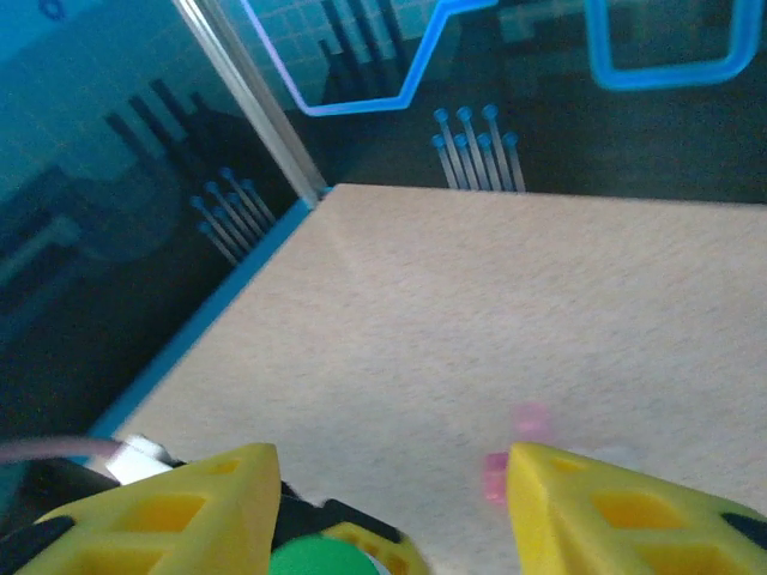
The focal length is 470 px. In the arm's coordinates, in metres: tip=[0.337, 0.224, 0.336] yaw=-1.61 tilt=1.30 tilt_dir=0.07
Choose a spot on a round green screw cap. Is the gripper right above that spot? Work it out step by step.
Round green screw cap: pixel (313, 554)
Where the gripper would land: below the picture
Offset right in the picture ≈ -0.039 m
Offset up in the picture ≈ 0.000 m
Picture right, in the arm's axes = (cos(yaw), sin(yaw)) = (cos(-1.61), sin(-1.61)) = (-0.039, -0.999)
Picture up, in the arm's axes = (-sin(yaw), cos(yaw)) = (0.999, -0.039)
Move = offset right * picture right + offset up * picture up = -0.039 * (-0.039, -0.999) + 0.000 * (0.999, -0.039) = (0.002, 0.039) m
Target = tip + move = (0.337, 0.224) + (0.002, 0.039) = (0.339, 0.263) m
Distance to move = sqrt(0.002^2 + 0.039^2) = 0.039 m
Lined up (within 0.02 m)? 0.039 >= 0.02, so no
